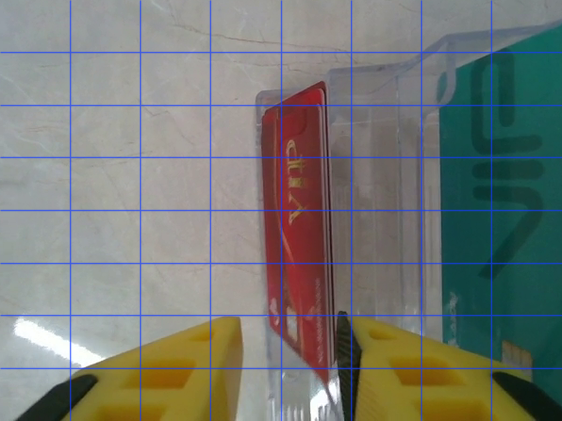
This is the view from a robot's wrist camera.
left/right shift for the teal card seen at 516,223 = 5 centimetres right
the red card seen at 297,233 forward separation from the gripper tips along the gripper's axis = 4 centimetres
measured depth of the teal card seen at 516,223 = 9 centimetres
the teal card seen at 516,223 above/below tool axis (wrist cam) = 3 centimetres up
